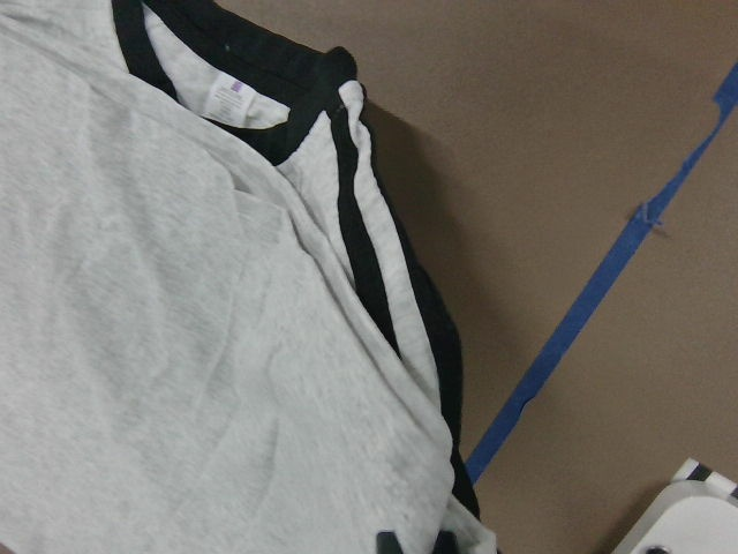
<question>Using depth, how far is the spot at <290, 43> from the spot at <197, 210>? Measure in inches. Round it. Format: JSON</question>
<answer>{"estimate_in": 4}</answer>
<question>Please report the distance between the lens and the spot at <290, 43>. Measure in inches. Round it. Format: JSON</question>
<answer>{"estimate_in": 11}</answer>
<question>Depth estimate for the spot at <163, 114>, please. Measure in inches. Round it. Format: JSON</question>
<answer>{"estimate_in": 11}</answer>
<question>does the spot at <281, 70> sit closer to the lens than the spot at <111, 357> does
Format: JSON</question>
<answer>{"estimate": true}</answer>
